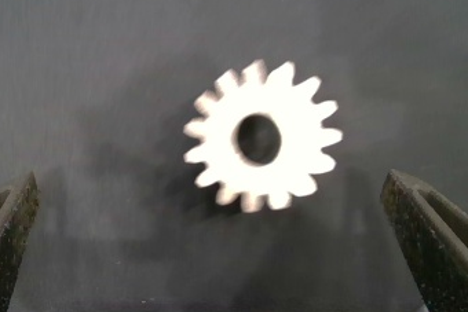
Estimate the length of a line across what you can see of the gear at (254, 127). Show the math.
Physical span ≈ 4.2 cm
Endpoints: (216, 87), (314, 191)
Span in the image = √((314 - 216)² + (191 - 87)²) = 143 px
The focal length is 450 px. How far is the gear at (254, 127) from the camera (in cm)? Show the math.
Depth = focal length · physical span / span in the image = 450 · 4.2 / 143 = 13.2 cm
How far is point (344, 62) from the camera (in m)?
0.146
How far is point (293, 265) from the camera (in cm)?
15.7
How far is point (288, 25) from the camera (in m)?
0.145
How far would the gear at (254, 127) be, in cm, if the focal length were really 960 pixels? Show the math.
Depth = focal length · physical span / span in the image = 960 · 4.2 / 143 = 28.2 cm
